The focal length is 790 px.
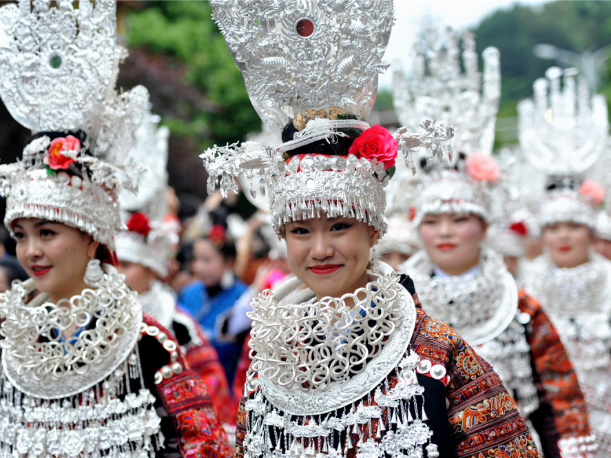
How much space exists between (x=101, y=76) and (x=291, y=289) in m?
1.56

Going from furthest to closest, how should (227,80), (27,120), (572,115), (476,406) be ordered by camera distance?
(227,80)
(572,115)
(27,120)
(476,406)

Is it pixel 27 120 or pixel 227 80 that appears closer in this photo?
pixel 27 120

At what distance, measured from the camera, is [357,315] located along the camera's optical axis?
2879mm

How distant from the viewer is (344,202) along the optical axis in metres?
2.87

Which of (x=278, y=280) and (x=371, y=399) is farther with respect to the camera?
(x=278, y=280)

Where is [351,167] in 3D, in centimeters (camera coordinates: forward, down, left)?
(291, -23, -17)

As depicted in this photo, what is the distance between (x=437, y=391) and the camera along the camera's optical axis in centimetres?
276

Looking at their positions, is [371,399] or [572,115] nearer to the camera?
[371,399]

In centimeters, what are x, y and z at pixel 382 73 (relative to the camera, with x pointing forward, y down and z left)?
(309, -61, -30)

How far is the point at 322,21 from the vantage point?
2952 millimetres

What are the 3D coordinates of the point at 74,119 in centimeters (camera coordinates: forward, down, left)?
(391, -54, 115)

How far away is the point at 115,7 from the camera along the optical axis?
4.10 meters

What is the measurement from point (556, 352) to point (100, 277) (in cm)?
257

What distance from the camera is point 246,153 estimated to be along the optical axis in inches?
117

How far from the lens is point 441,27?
5.49m

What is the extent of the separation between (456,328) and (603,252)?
4078mm

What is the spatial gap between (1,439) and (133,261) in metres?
2.72

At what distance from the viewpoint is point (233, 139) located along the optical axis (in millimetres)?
22763

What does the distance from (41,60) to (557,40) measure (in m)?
50.9

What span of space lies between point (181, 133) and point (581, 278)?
47.0 ft

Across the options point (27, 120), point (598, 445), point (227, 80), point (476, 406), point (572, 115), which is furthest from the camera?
point (227, 80)

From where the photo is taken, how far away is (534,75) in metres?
50.3
